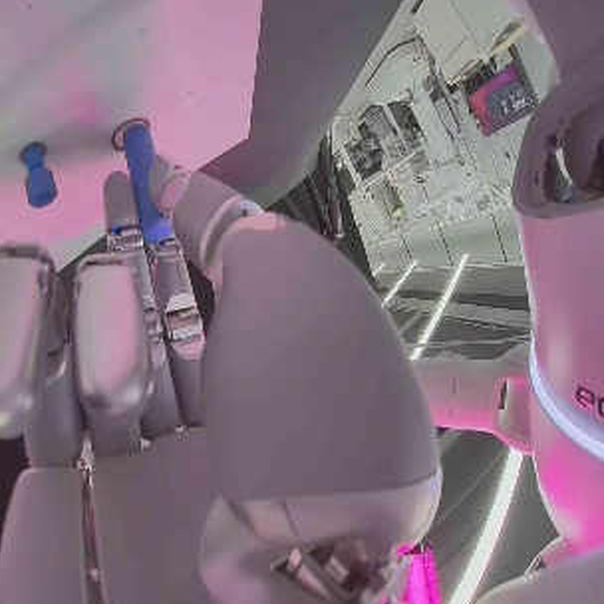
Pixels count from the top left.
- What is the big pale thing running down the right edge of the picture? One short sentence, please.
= It looks like part of a robot arm with a glowing ring around it.
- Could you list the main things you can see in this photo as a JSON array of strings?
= ["grey robotic hand", "blue pegs", "pale panel with pink lighting", "robot arm", "glowing white light strips", "small screen", "white machinery in the background"]
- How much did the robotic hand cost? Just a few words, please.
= Can't tell from the photo.
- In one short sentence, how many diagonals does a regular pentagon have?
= A regular pentagon has five diagonals.
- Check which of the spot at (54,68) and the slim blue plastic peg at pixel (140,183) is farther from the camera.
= slim blue plastic peg at pixel (140,183)
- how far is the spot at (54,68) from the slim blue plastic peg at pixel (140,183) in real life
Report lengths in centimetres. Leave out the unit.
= 6.0
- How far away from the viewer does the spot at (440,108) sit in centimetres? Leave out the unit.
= 205.9
